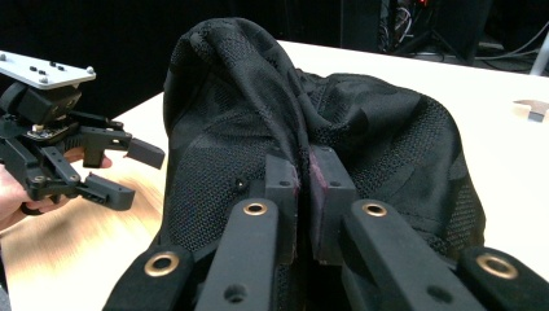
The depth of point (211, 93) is 13 centimeters.
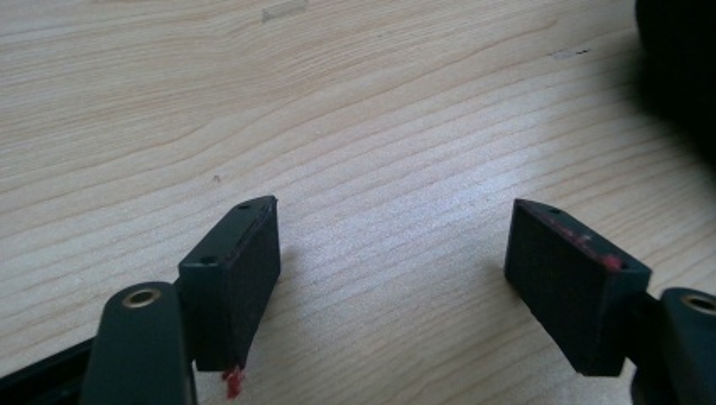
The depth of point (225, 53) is 15 centimeters.
